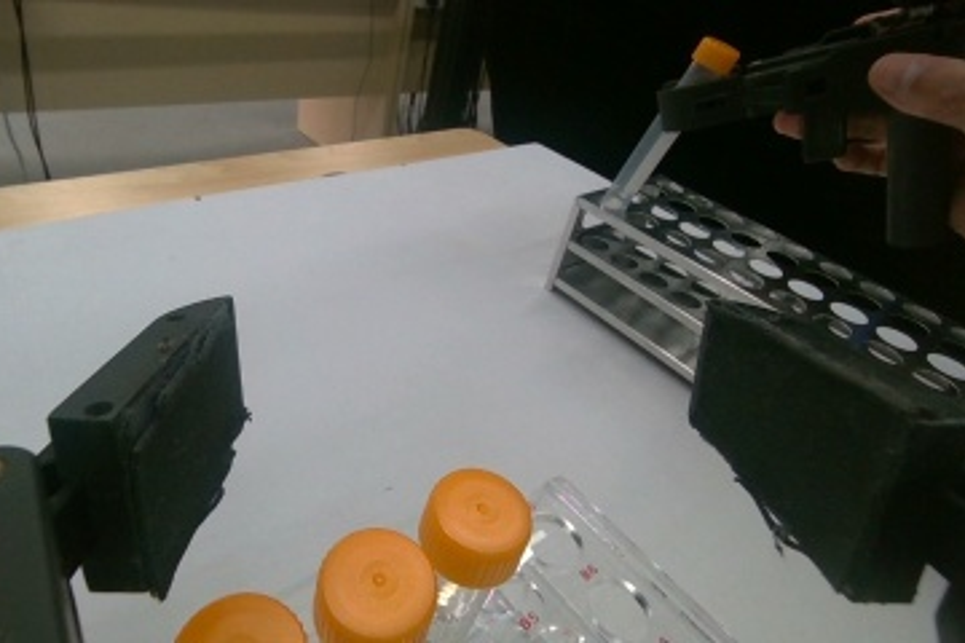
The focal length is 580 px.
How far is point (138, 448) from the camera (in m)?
0.07
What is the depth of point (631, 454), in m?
0.30
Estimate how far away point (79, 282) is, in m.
0.34
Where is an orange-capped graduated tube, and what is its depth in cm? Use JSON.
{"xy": [247, 617], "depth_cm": 9.2}
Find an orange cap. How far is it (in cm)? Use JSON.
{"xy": [475, 523], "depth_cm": 11.0}
